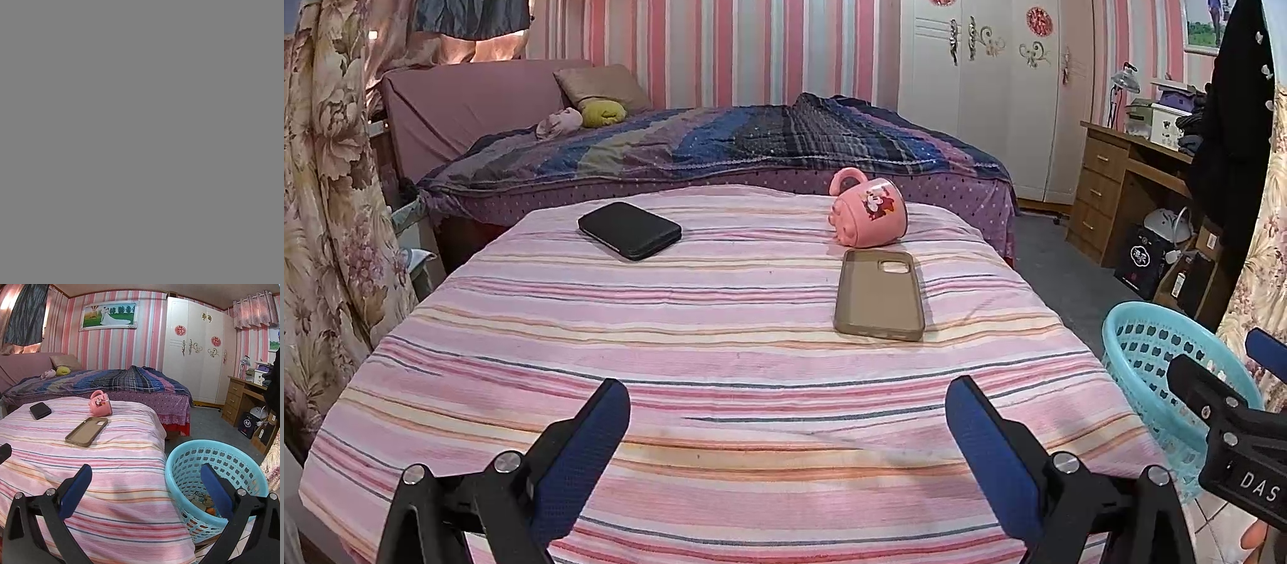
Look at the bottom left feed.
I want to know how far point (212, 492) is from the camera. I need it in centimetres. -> The camera is 7.9 centimetres from point (212, 492).
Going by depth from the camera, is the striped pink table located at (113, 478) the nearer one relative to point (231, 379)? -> Yes
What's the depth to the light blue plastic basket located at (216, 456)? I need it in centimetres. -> Somewhere near 32.8 centimetres.
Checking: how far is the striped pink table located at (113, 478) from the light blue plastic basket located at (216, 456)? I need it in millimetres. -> roughly 289 millimetres
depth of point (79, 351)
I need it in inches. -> 99.1 inches, roughly.
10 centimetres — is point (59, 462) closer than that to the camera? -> No
